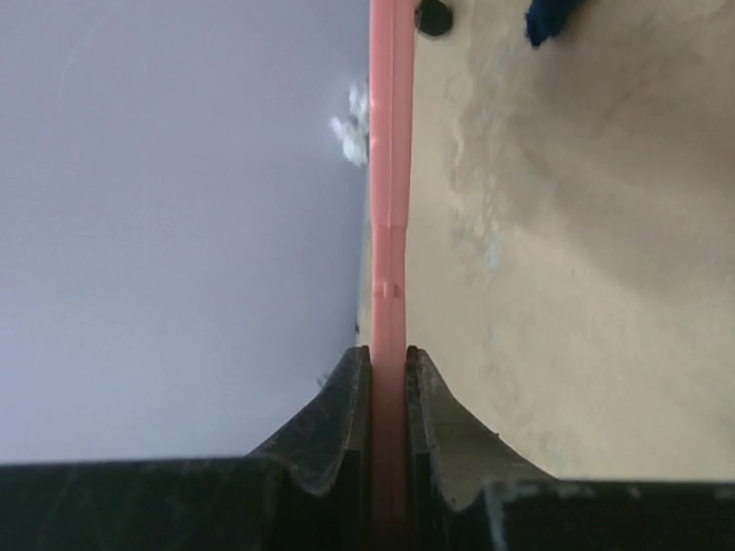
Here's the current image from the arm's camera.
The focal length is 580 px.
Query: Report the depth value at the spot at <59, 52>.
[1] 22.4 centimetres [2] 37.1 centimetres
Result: 2
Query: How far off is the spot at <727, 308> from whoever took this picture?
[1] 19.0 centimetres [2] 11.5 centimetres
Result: 1
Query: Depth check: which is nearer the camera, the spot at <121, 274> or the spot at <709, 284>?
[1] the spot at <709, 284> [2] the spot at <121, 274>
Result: 1
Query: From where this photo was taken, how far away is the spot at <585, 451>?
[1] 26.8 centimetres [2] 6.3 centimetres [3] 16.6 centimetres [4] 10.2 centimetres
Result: 1
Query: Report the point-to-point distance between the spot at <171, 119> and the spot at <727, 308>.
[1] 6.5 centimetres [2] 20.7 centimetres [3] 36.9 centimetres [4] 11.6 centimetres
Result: 3
